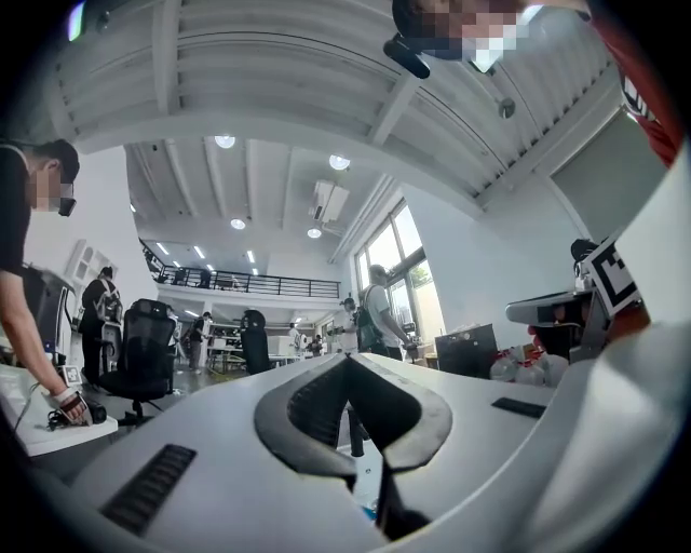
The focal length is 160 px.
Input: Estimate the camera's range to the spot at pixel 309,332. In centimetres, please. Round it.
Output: Around 731 centimetres.
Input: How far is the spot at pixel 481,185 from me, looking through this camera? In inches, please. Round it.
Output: That's 71 inches.
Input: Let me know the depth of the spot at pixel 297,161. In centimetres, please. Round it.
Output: The depth is 441 centimetres.
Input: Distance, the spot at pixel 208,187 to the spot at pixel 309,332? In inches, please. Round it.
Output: About 287 inches apart.
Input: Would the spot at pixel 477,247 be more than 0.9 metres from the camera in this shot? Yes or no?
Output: Yes
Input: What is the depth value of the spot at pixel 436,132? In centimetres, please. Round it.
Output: Roughly 124 centimetres.
